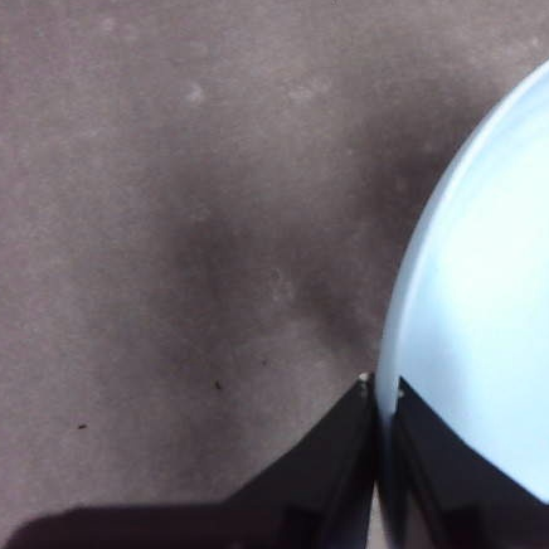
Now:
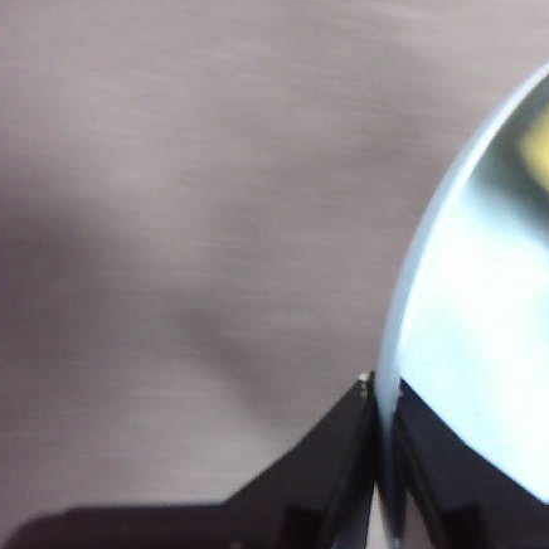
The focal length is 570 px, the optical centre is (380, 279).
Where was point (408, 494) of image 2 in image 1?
on the gripper
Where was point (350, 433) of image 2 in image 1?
on the gripper
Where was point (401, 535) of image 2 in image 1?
on the gripper
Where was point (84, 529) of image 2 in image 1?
on the gripper
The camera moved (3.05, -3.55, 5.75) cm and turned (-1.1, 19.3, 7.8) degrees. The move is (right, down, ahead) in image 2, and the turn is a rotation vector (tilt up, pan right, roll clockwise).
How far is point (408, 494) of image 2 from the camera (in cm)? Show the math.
In image 1: it moves with the camera, so can't triangulate
Estimated depth ~ 9.7 cm
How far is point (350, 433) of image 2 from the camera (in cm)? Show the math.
In image 1: it moves with the camera, so can't triangulate
Estimated depth ~ 10.1 cm
